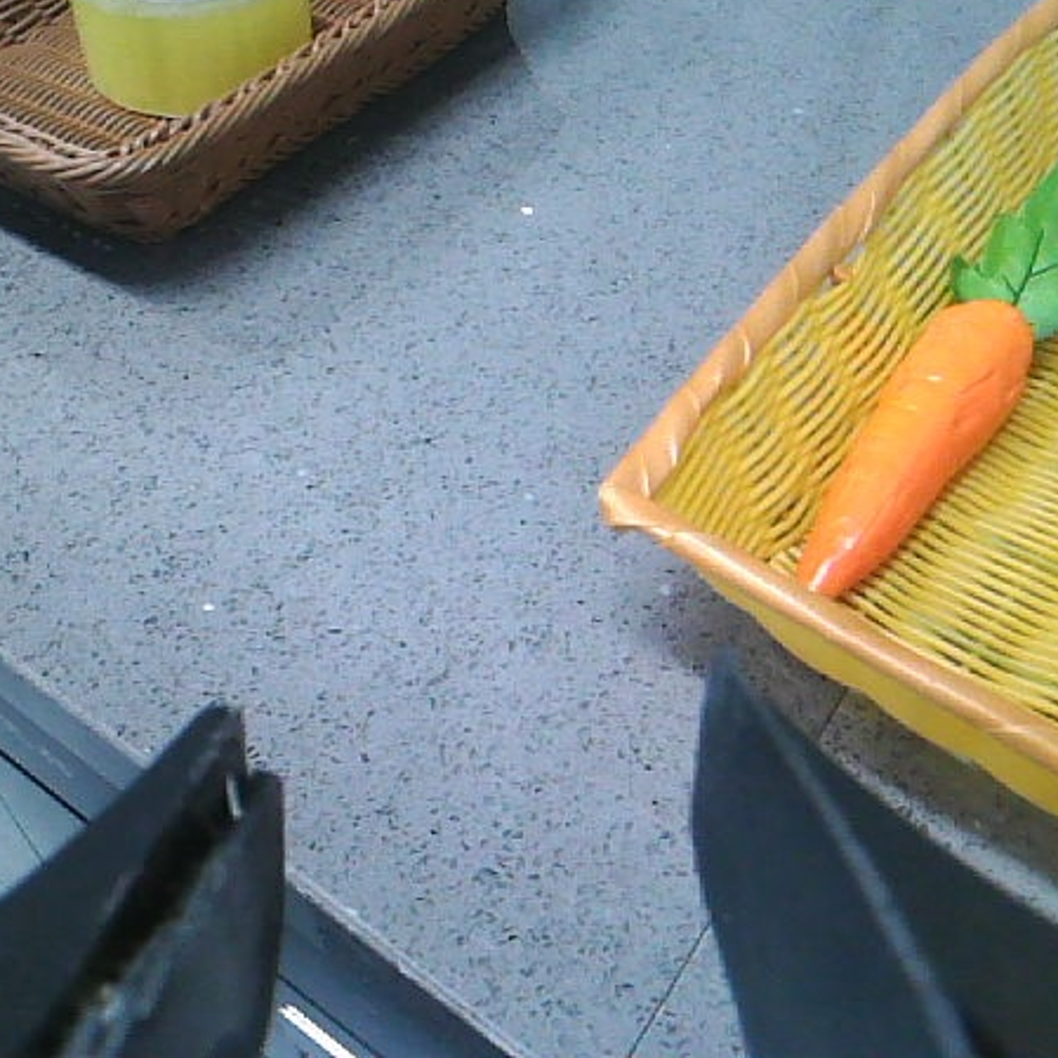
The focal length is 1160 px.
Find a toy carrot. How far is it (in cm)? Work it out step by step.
Pixel: (953, 387)
Endpoints: (906, 353), (1007, 418)
Size in pixels = sqrt((1007 - 906)^2 + (418 - 353)^2) = 120 px
Actual size: about 3.8 cm
Distance = focal length * actual size / size in pixels = 1160 * 3.8 / 120 = 36.7 cm
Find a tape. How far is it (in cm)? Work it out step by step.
Pixel: (184, 10)
Endpoints: (76, 21), (309, 21)
Size in pixels = 309 - 76 = 233 px
Actual size: about 10.4 cm
Distance = focal length * actual size / size in pixels = 1160 * 10.4 / 233 = 51.8 cm
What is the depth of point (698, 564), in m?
0.298
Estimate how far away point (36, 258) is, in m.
0.495
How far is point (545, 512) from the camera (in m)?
0.396
